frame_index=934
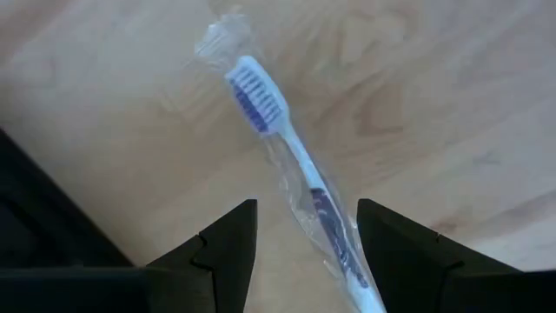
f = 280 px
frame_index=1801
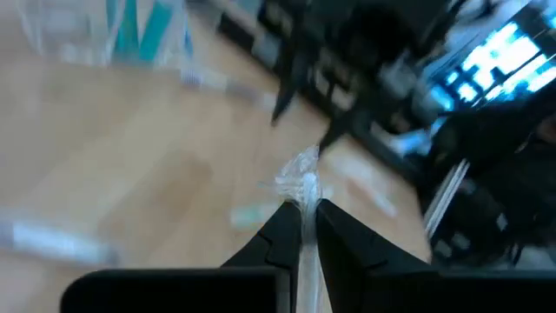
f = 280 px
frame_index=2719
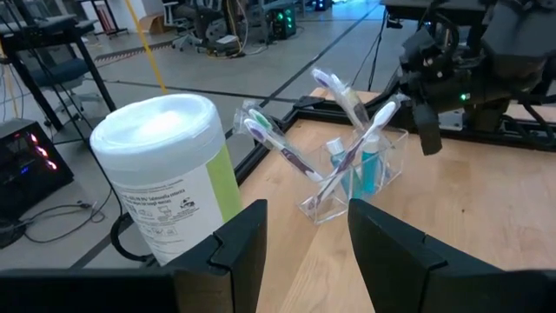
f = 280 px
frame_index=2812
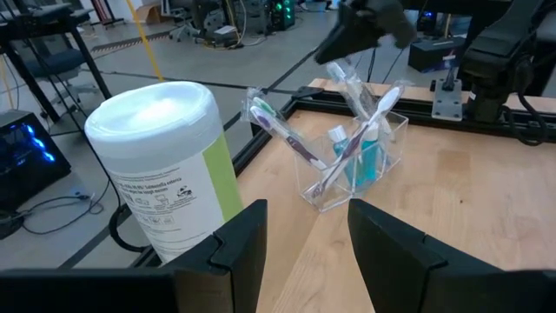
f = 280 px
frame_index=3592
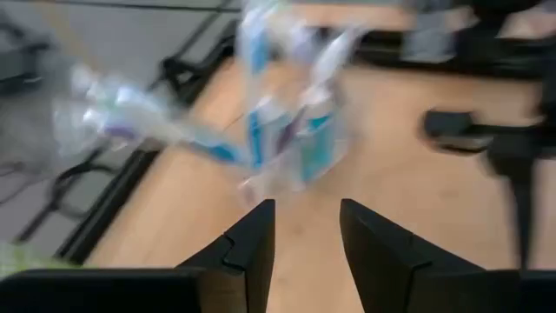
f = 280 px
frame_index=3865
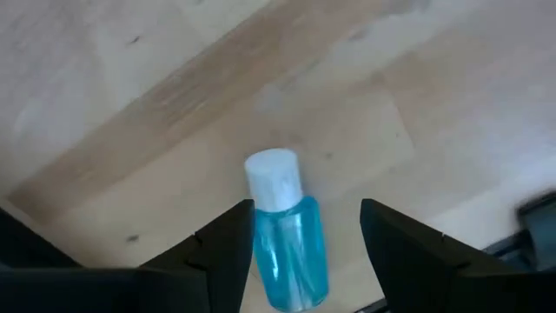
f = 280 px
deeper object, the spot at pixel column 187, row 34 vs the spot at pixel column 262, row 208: spot at pixel column 262, row 208
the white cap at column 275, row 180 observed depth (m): 0.132
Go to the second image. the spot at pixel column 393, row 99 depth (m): 0.232
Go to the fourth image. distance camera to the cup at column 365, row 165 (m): 0.411
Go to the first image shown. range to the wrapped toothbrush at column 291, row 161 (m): 0.137
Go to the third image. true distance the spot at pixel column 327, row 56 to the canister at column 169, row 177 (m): 3.757
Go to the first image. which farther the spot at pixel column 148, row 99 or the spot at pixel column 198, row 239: spot at pixel column 148, row 99
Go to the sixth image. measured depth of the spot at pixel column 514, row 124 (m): 0.135
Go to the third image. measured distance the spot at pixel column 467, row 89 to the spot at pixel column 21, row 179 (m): 2.408
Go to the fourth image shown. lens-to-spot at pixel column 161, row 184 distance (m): 0.218
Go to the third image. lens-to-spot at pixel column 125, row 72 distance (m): 4.090
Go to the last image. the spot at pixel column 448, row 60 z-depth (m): 0.120
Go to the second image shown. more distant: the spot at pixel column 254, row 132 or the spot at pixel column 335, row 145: spot at pixel column 335, row 145
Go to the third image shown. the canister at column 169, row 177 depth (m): 0.214
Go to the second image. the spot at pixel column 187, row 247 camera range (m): 0.226
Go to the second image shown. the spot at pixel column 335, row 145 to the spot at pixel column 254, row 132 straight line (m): 0.173
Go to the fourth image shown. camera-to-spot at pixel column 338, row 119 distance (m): 0.595
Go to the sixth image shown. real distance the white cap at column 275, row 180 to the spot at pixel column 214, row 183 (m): 0.034
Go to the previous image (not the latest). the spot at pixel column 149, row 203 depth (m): 0.305
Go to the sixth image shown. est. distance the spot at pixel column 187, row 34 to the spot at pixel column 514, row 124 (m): 0.156
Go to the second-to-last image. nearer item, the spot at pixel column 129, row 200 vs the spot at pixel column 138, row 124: spot at pixel column 138, row 124
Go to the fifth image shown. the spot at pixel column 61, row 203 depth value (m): 1.354
